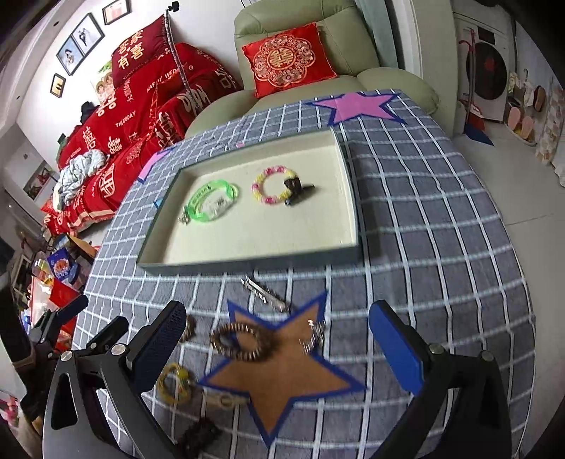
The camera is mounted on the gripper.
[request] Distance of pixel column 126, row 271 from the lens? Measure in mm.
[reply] 322 mm or so.
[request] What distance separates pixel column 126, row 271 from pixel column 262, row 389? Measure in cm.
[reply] About 31.1 cm.
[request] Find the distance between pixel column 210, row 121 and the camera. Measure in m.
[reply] Roughly 0.745 m.
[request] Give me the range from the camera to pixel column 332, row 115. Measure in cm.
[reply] Depth: 37.3 cm.
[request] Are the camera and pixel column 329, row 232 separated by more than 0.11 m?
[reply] Yes.
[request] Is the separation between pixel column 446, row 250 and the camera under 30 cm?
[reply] Yes.
